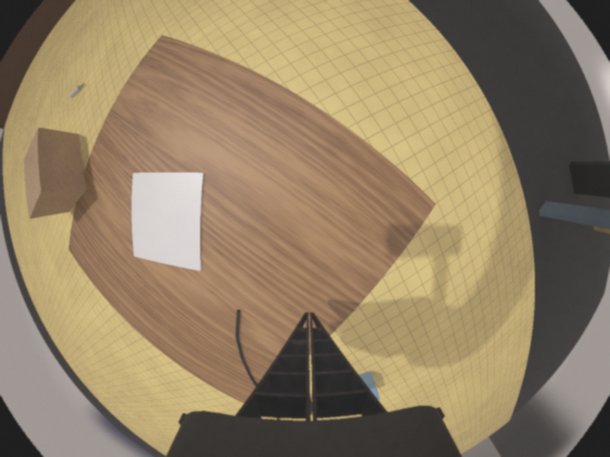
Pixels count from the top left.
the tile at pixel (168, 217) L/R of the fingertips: Left.
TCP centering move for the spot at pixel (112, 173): Left 0.21m / up 0.11m.
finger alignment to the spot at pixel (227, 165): Left 0.06m / up 0.10m.
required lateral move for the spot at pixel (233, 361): Left.
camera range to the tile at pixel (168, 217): 0.16m.
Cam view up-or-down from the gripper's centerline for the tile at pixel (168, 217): Up.
